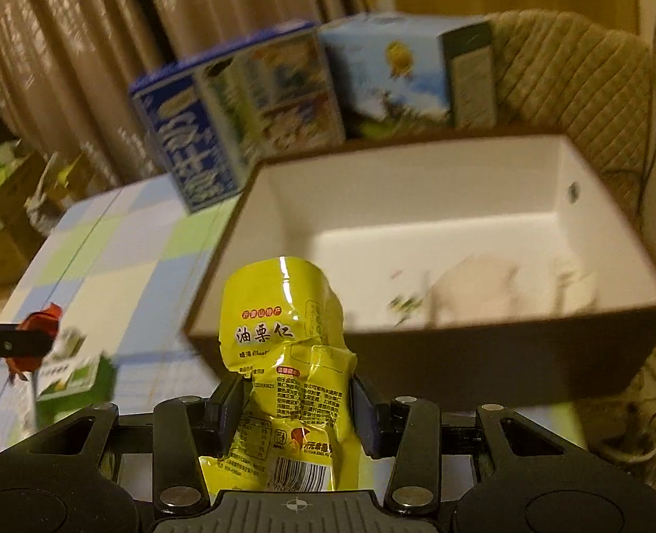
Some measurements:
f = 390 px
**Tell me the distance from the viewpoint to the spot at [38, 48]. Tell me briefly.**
Somewhere near 122.8 cm.

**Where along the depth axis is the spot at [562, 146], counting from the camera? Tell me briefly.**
It's 36.1 cm away.

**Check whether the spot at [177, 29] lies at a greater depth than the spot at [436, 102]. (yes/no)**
yes

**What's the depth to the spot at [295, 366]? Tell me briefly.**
Depth: 12.8 cm.

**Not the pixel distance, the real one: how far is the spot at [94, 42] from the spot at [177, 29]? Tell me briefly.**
The distance is about 40.0 cm.

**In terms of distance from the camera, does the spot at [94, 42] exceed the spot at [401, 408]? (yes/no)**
yes

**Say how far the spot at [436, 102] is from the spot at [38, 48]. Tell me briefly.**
Approximately 178.2 cm.

